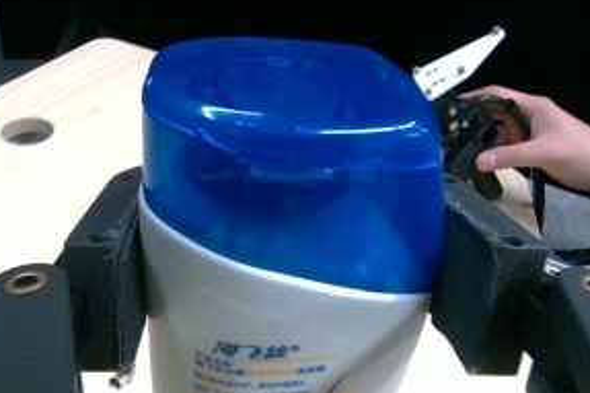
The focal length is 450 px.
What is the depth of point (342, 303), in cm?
7.1
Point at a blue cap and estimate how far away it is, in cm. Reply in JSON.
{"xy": [292, 163], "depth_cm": 6.3}
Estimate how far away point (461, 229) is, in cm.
7.8
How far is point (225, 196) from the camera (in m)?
0.066
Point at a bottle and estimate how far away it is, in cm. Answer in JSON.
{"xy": [292, 208], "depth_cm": 6.6}
